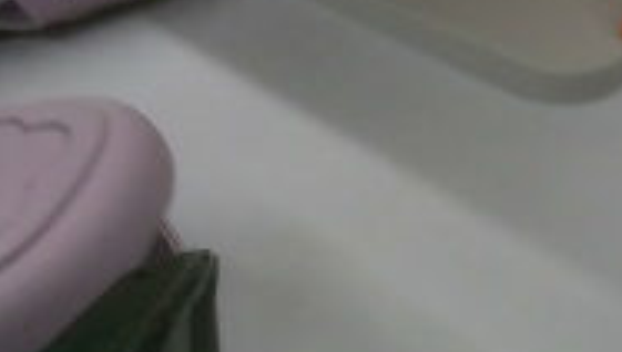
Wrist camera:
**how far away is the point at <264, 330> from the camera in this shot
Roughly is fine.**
7 inches.

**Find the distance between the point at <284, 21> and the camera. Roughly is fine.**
11 inches.

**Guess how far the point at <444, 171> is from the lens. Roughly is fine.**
8 inches.

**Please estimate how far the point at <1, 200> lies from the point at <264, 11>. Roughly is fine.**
7 inches.

